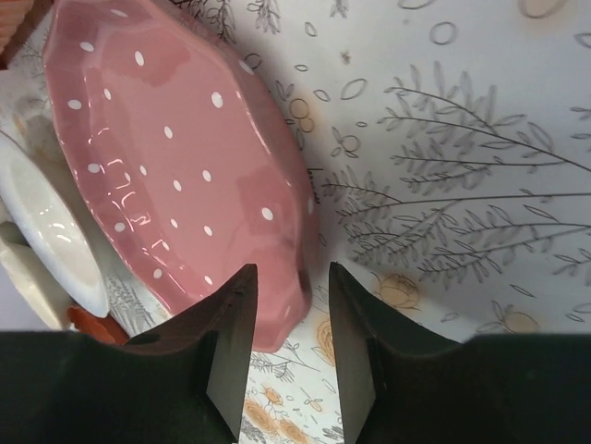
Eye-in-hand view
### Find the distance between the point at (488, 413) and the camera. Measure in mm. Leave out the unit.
32

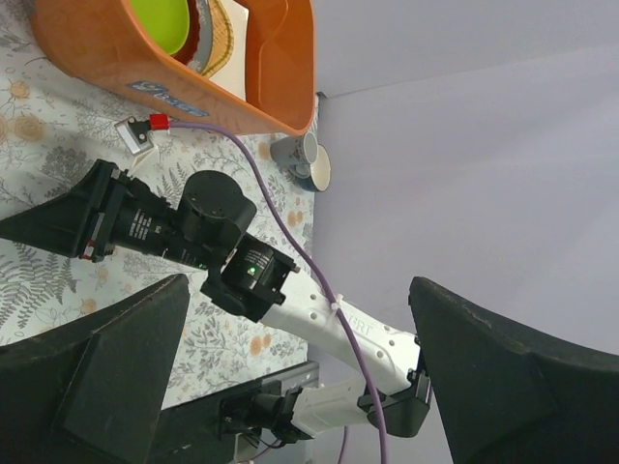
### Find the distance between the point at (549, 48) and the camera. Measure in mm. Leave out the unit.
831

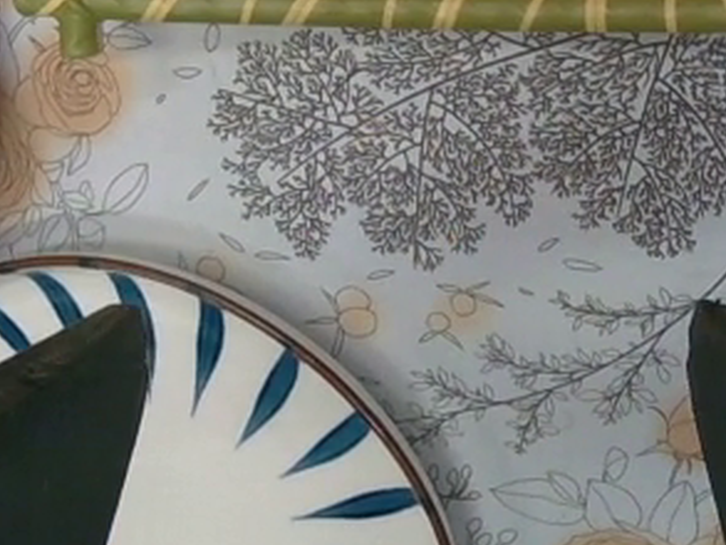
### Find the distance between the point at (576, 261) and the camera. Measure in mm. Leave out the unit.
238

